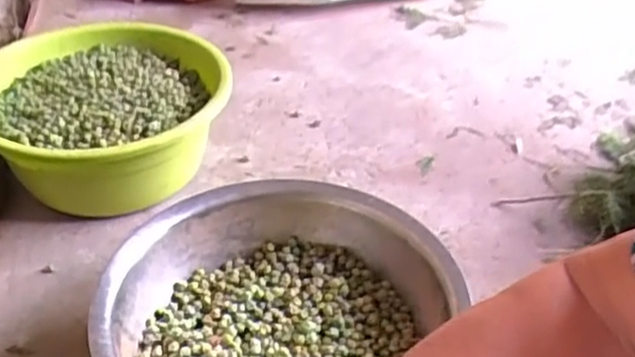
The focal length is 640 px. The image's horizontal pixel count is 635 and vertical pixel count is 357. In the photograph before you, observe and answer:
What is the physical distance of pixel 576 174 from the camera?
3.928 feet

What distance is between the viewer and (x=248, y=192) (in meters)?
0.922

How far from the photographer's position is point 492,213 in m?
1.111

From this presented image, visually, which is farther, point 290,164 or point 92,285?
point 290,164

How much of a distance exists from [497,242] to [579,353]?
31.43 inches

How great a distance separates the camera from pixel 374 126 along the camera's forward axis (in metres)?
1.302

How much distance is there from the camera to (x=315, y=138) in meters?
1.258

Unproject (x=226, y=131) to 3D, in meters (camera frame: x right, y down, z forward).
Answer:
(-0.181, -0.093, 1.262)

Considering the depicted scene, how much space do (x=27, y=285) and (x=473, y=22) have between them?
1300mm

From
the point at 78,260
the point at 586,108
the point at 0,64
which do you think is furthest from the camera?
the point at 586,108

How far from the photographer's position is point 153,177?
1.017 m

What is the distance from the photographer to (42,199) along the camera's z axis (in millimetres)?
1015

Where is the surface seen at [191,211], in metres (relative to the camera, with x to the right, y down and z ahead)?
(-0.177, 0.046, 0.878)

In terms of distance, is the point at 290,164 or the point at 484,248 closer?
the point at 484,248

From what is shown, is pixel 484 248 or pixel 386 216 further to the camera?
pixel 484 248

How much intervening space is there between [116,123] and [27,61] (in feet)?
1.136

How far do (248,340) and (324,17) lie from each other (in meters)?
1.135

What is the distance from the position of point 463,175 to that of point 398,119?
0.197m

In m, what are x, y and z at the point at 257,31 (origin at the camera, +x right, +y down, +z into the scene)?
(-0.154, -0.369, 1.632)

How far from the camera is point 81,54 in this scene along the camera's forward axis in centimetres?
119.0

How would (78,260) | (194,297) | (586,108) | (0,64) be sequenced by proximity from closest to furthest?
1. (194,297)
2. (78,260)
3. (0,64)
4. (586,108)

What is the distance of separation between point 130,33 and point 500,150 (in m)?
0.746

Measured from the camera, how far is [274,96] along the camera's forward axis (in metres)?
1.354
